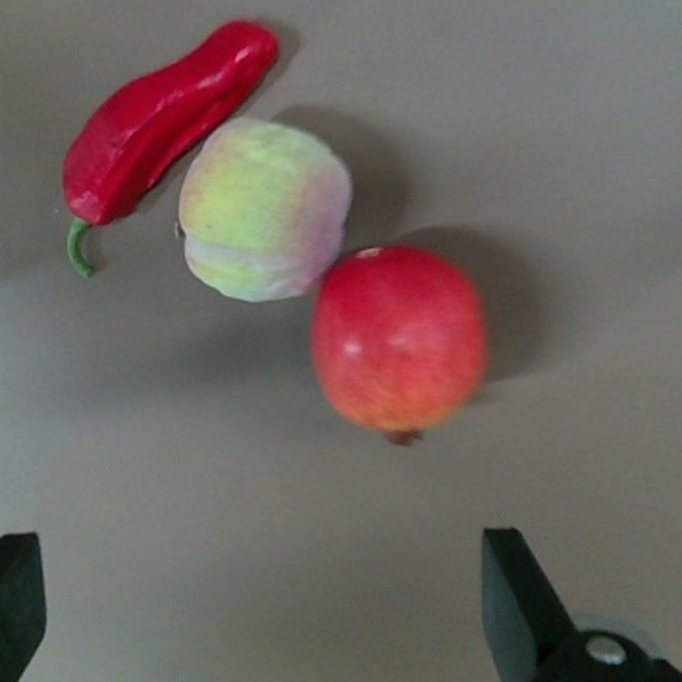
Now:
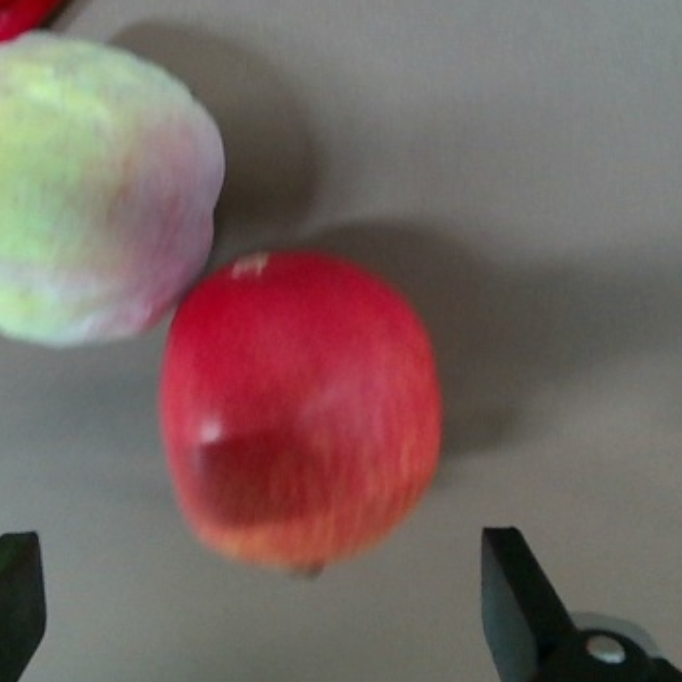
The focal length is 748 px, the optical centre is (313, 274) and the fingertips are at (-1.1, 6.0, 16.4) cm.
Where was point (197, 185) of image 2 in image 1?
[338, 206]
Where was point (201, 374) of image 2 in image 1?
[343, 313]
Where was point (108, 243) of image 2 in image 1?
[293, 239]
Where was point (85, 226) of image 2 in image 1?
[281, 229]
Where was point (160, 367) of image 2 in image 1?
[314, 311]
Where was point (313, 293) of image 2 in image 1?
[407, 268]
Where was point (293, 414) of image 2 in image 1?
[396, 336]
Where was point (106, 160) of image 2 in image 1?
[293, 193]
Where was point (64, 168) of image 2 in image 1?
[271, 197]
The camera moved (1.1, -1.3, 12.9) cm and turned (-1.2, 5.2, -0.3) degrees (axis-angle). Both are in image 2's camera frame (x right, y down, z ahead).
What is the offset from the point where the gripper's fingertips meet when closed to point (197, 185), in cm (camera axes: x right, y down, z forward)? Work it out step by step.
Match in image 1: (338, 206)
Lens distortion: small
With the camera's turn undone = (338, 206) rotated by (1.2, -5.2, 0.3) degrees = (270, 190)
Shift in x = 270 - 197 = 73 px
Pixels from centre = 270 - 313 = -43 px
Depth = (focal length * move right - pixels from centre * move ahead) / shift = (748 * 1.1 - (-43) * 12.9) / 73 = (822.8 - (-554.7)) / 73 = 1377.5 / 73 = 18.9 cm
Right of the camera = (x - centre x) * depth / focal length = (197 - 313) * 18.9 / 748 = -2.9 cm
Down from the camera = (y - centre y) * depth / focal length = (185 - 274) * 18.9 / 748 = -2.2 cm
Offset = (right, down, depth) - fingertips = (-2.9, -2.2, 18.9) - (-1.1, 6.0, 16.4) = (-1.8, -8.2, 2.5) cm
Between the fingers? no
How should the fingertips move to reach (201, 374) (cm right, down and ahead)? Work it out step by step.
Match in image 1: (343, 313)
Lens distortion: small
With the camera's turn undone = (343, 313) rotated by (1.2, -5.2, 0.3) degrees = (275, 297)
Shift in y = 297 - 374 = -77 px
Pixels from centre = 297 - 274 = 23 px
Depth = (focal length * move down - pixels from centre * move ahead) / shift = (748 * (-1.3) - 23 * 12.9) / (-77) = (-972.4 - 296.7) / (-77) = -1269.1 / (-77) = 16.5 cm
Right of the camera = (x - centre x) * depth / focal length = (201 - 313) * 16.5 / 748 = -2.5 cm
Down from the camera = (y - centre y) * depth / focal length = (374 - 274) * 16.5 / 748 = 2.2 cm
Offset = (right, down, depth) - fingertips = (-2.5, 2.2, 16.5) - (-1.1, 6.0, 16.4) = (-1.4, -3.8, 0.1) cm
Between the fingers? no
